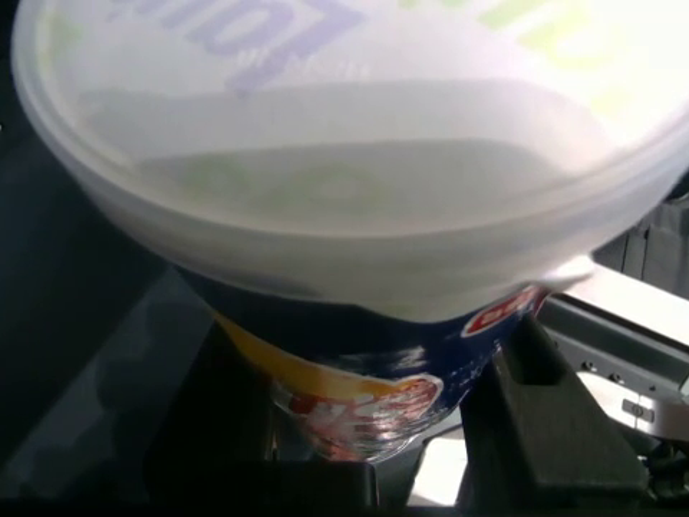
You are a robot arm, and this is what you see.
the spot at pixel column 55, row 391 camera depth - 240 millimetres.
closest between the spot at pixel column 59, row 352 and the spot at pixel column 669, row 434 - The spot at pixel column 59, row 352.
estimated depth of the spot at pixel column 102, row 233 - 296 millimetres.
depth at the spot at pixel column 69, row 444 - 227 millimetres.
depth to the spot at pixel column 168, row 376 - 250 millimetres.
depth reading for the spot at pixel column 141, row 369 - 251 millimetres.
